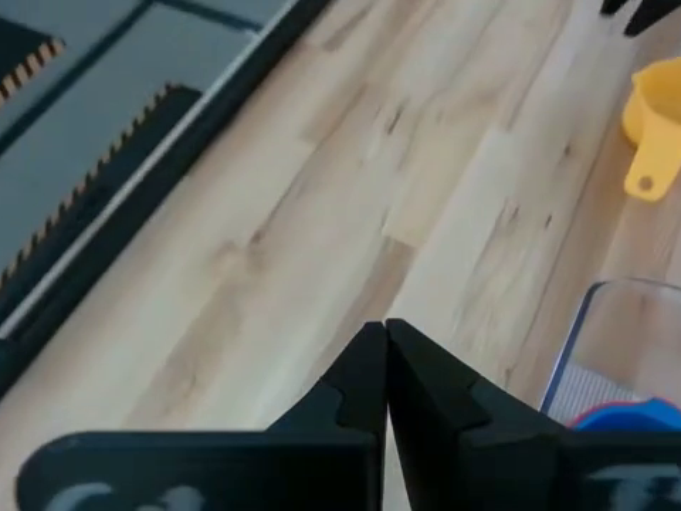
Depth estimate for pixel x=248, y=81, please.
Approximately 46.9 centimetres

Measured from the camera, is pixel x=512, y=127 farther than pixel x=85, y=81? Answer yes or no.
No

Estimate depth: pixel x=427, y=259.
Approximately 37.3 centimetres

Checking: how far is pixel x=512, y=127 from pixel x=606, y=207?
Approximately 11.1 centimetres

